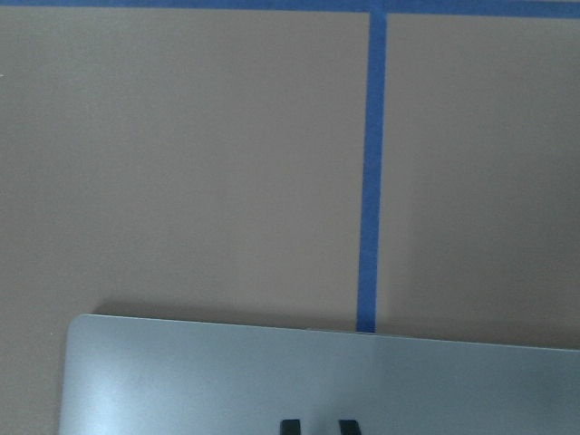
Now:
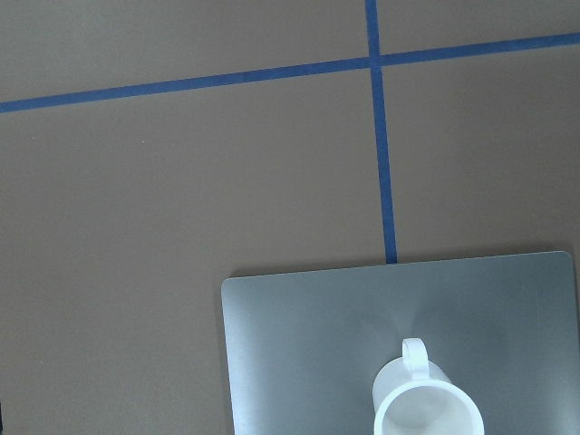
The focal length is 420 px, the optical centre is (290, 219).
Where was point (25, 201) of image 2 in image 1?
out of view
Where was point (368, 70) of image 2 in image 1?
[366, 15]
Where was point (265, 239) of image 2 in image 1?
[163, 260]
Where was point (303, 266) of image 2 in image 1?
[217, 314]
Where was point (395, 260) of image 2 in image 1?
[372, 326]
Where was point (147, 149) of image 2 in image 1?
[5, 91]
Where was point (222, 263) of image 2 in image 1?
[86, 289]
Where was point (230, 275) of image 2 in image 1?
[94, 309]
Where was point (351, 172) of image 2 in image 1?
[318, 170]
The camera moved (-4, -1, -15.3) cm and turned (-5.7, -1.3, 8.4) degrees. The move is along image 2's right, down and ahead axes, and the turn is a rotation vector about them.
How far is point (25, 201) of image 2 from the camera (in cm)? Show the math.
Match in image 1: out of view, so can't triangulate
Depth by eye ≈ 41.4 cm
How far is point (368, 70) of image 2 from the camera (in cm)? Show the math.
Match in image 1: (366, 15)
Lens distortion: small
Without the rotation = (366, 15) rotated by (5.7, 1.3, -8.4) degrees = (345, -51)
Parallax in y = -51 - 70 = -121 px
Pixels from centre = -51 - 219 = -270 px
Depth = (focal length × move down - pixels from centre × move ahead) / parallax = (420 × (-1) - (-270) × (-15.3)) / (-121) = (-420 - 4131) / (-121) = -4551 / (-121) = 37.6 cm
